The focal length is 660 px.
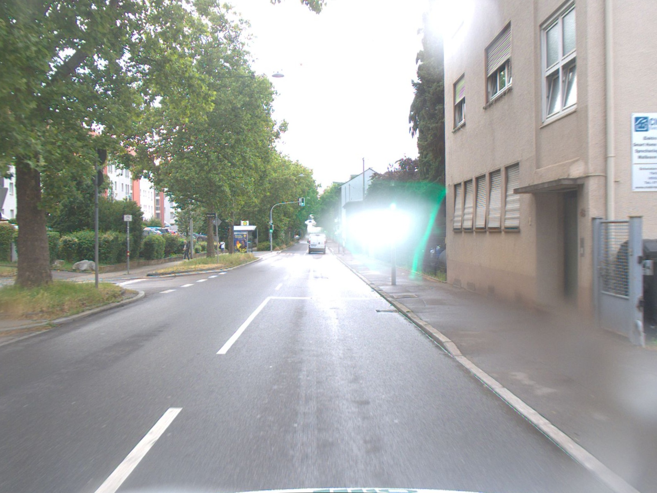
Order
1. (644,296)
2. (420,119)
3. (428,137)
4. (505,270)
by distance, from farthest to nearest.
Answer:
(420,119), (428,137), (505,270), (644,296)

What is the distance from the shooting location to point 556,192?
13217 millimetres

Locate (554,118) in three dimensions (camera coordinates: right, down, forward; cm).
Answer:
(431, -233, 1262)

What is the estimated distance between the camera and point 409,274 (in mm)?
28111

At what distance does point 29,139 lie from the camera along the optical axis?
1214 cm

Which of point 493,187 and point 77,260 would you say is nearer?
point 493,187

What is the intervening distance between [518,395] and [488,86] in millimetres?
11928

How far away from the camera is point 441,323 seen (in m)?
12.1

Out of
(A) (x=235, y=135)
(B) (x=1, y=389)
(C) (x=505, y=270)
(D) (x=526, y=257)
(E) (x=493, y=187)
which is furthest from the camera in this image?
(A) (x=235, y=135)

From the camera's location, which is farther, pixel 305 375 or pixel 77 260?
pixel 77 260

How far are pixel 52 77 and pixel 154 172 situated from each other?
77.2 feet

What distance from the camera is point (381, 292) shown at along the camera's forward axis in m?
20.0

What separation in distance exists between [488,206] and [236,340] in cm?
917

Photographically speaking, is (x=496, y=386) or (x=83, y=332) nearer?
(x=496, y=386)

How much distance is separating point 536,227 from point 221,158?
26637 mm

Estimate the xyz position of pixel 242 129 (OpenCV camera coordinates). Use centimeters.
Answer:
(-507, -653, 3889)

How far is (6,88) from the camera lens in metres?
11.1

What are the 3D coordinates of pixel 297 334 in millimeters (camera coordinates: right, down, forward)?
(-522, 1398, 11123)

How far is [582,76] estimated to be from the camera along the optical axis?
11.0 metres

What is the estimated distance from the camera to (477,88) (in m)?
18.2

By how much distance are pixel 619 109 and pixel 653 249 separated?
2.36m

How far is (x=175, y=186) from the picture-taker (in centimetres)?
3563

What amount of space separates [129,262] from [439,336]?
33980 millimetres
